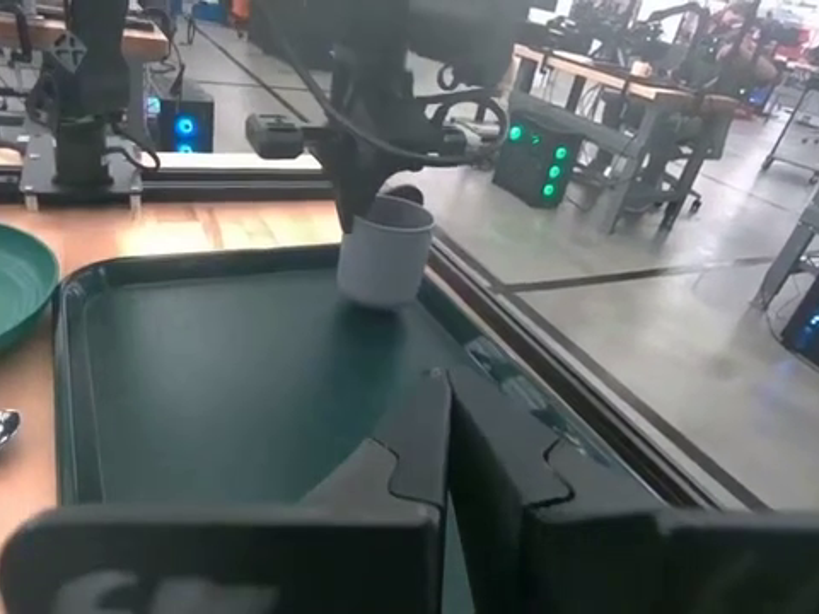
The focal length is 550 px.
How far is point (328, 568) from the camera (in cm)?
3.6
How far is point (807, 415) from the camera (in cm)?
215.3
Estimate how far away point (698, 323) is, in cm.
264.1
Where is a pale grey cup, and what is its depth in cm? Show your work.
Position in the image: (386, 254)
Opposite edges: (345, 235), (426, 255)
Size in pixels = sqrt((426 - 345)**2 + (255 - 235)**2) = 83 px
Actual size ~ 8.0 cm
Distance from the camera = focal length * actual size / size in pixels = 550 * 8.0 / 83 = 53.0 cm
